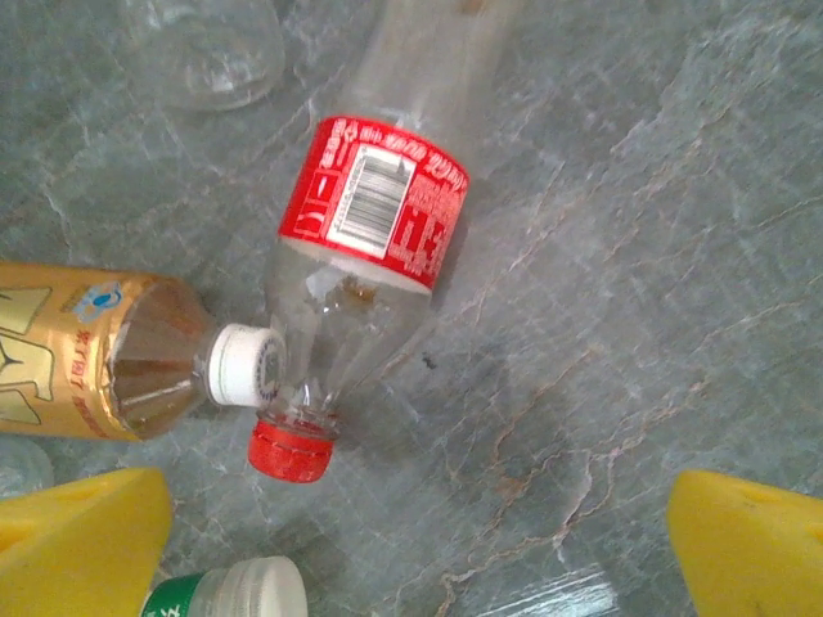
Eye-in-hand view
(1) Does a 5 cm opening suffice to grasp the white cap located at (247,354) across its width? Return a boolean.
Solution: True
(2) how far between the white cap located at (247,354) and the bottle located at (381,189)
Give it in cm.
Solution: About 7.5 cm.
